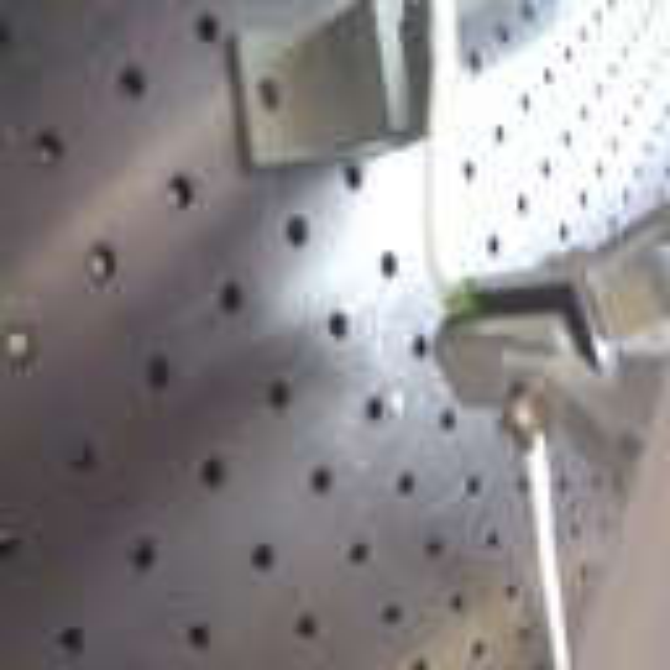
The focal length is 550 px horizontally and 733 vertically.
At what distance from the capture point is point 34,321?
4.41 inches

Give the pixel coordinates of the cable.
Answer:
[431,185]

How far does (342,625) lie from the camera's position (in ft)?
0.544

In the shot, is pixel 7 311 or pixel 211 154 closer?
pixel 7 311

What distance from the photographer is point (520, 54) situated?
217mm

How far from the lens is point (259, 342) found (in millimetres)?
147

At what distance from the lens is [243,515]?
145 millimetres

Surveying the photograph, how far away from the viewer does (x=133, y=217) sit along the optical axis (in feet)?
0.413

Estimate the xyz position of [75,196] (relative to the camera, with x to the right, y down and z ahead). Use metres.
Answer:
(-0.062, -0.025, 0.117)

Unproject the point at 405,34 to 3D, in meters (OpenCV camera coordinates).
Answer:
(0.019, -0.067, 0.152)

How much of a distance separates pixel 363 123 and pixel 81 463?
99 mm

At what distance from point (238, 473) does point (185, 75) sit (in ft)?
0.262

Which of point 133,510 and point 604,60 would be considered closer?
point 133,510

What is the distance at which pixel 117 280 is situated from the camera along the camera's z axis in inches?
4.88

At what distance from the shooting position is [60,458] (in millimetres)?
116

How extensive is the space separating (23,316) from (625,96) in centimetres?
31.3

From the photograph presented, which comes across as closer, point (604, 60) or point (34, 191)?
point (34, 191)
